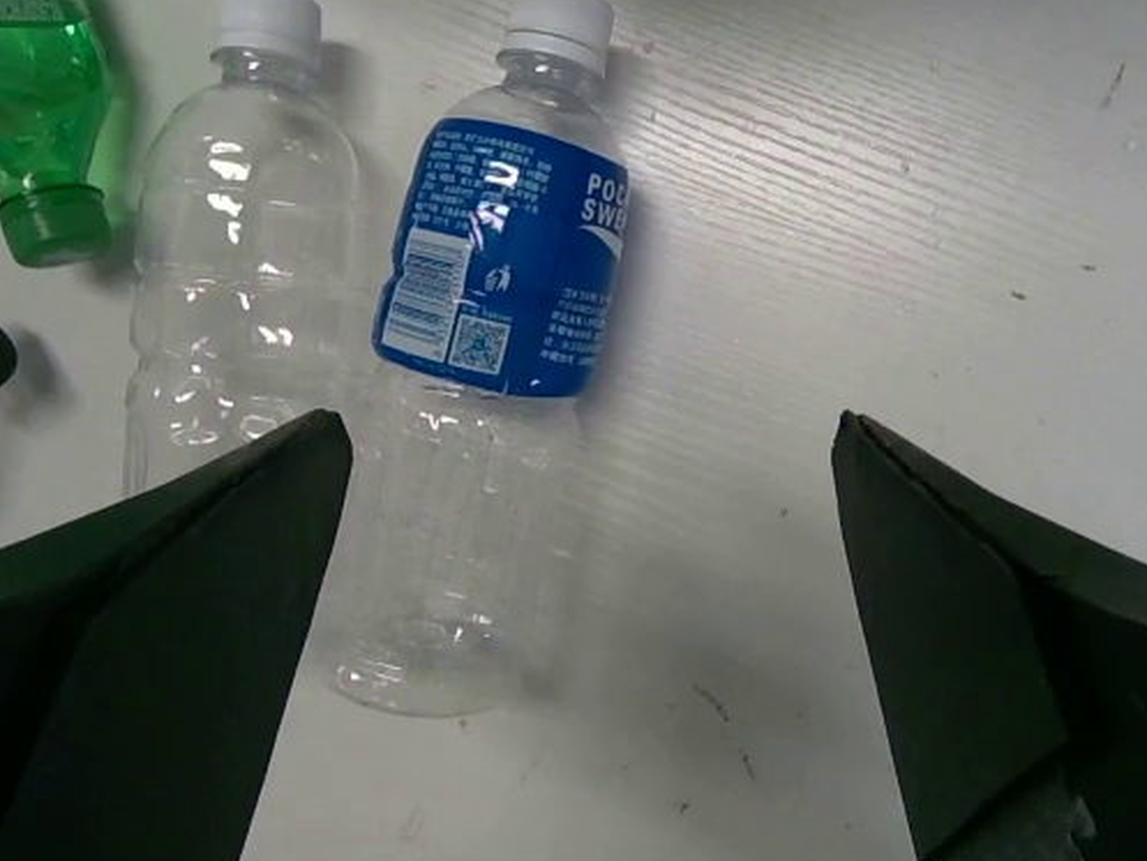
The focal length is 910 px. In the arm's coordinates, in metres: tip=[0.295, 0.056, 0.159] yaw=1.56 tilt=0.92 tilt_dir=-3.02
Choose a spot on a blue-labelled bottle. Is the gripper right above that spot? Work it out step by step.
Blue-labelled bottle: pixel (497, 296)
Spot straight below the gripper: (682, 395)
Offset right in the image ~ -0.041 m
Offset up in the image ~ 0.028 m
Image right, in the arm's axes = (cos(yaw), sin(yaw)) = (cos(1.56), sin(1.56)) = (0.011, 1.000)
Image up, in the arm's axes = (-sin(yaw), cos(yaw)) = (-1.000, 0.011)
Move = offset right * image right + offset up * image up = -0.041 * (0.011, 1.000) + 0.028 * (-1.000, 0.011) = (-0.028, -0.041) m
Goal = tip + move = (0.295, 0.056) + (-0.028, -0.041) = (0.267, 0.015) m
Distance to move = sqrt((-0.028)**2 + (-0.041)**2) = 0.050 m
Lined up (within 0.02 m)? 0.050 >= 0.02, so no
